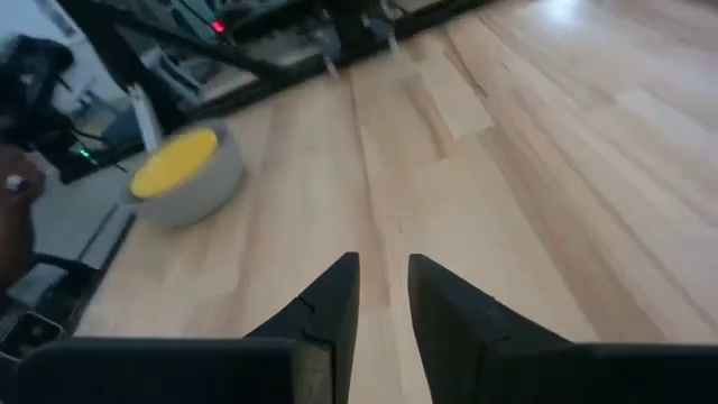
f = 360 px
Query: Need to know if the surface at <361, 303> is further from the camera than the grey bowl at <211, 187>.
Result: no
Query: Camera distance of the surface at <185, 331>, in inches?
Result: 12.5 in
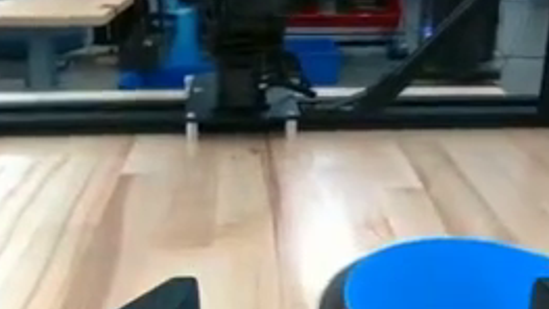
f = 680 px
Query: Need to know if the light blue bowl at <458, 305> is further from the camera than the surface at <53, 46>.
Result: no
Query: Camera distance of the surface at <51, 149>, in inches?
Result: 27.6 in
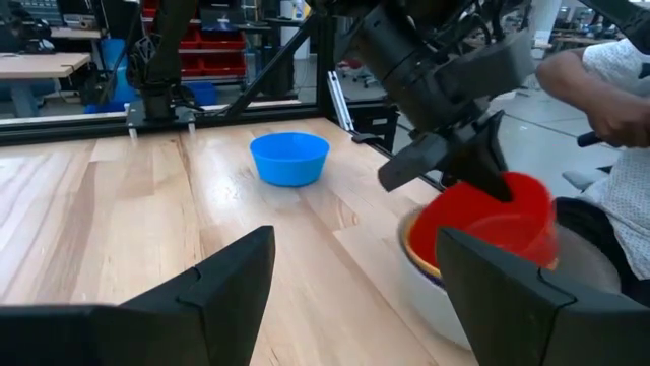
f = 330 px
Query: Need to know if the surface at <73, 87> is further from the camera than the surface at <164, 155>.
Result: yes
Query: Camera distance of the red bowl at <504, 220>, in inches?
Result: 11.6 in
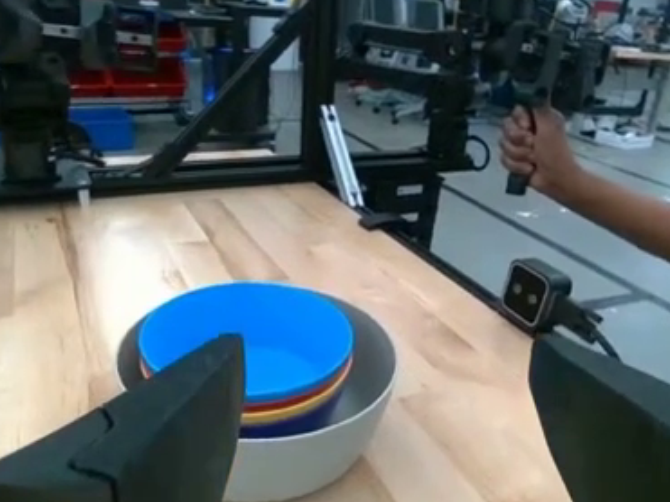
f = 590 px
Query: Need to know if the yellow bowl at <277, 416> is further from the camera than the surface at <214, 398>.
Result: yes
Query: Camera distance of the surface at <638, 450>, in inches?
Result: 2.9 in
